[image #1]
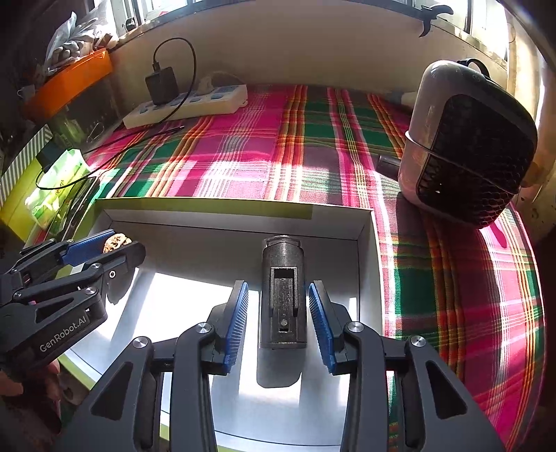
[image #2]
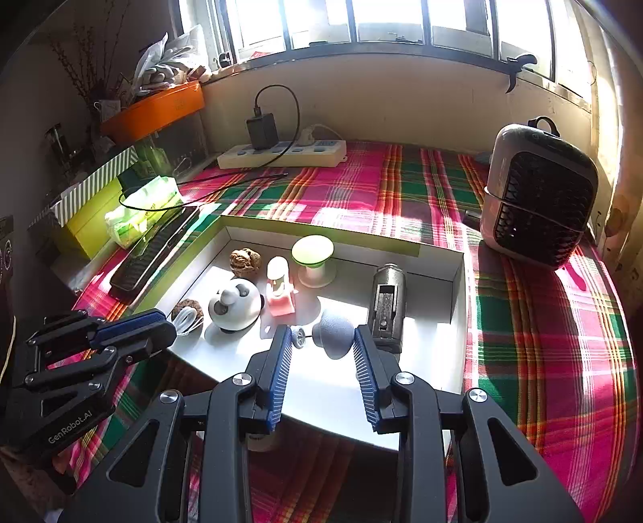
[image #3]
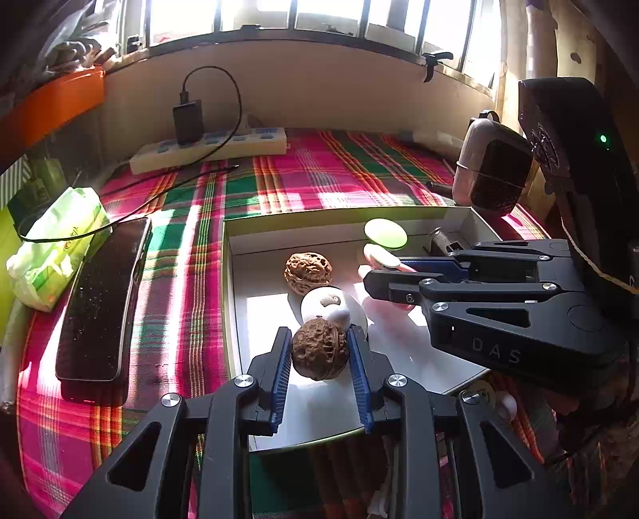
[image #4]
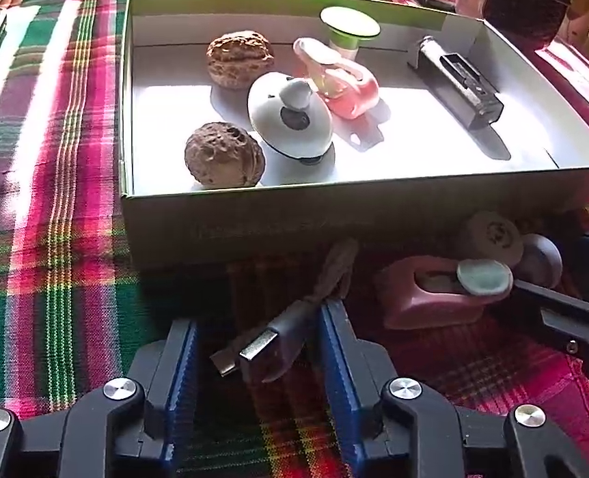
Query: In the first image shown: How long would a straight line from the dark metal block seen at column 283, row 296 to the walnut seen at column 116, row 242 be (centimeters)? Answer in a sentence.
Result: I get 13 cm.
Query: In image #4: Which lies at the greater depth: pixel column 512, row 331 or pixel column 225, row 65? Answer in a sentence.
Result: Pixel column 225, row 65 is further away.
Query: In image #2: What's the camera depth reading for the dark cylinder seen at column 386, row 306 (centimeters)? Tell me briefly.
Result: Roughly 16 cm from the viewpoint.
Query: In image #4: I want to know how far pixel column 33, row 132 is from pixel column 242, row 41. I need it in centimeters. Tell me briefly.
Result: approx 11 cm
